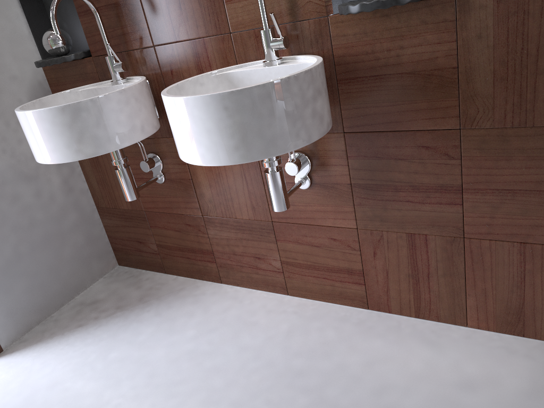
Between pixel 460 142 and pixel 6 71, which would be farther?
pixel 6 71

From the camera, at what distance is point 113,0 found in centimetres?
156

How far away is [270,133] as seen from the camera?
105cm

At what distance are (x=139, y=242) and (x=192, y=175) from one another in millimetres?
537

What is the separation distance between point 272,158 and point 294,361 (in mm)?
639

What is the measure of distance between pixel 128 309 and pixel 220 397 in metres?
0.69

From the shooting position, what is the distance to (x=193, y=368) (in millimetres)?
1520

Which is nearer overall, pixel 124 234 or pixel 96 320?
pixel 96 320

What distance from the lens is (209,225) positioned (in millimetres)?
1820

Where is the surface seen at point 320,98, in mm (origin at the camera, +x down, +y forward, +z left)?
(-250, 1117, -115)

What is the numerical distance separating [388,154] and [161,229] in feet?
3.47

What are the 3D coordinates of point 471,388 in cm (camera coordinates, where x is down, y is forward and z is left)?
(49, 125, -53)

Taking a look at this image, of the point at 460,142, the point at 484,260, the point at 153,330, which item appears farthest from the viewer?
the point at 153,330

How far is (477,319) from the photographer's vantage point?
1.41 m

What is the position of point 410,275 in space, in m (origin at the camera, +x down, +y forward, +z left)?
(0.22, 1.46, -0.43)

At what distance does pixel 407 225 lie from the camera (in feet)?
4.56

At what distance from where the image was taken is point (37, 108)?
1.59 m

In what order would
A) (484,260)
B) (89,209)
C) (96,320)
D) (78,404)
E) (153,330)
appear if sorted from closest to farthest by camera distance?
(484,260)
(78,404)
(153,330)
(96,320)
(89,209)

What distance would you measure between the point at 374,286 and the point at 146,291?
3.25ft

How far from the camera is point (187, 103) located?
3.45 ft

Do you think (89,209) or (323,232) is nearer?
(323,232)

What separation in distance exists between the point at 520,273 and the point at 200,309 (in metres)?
1.11

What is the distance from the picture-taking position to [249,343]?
62.1 inches
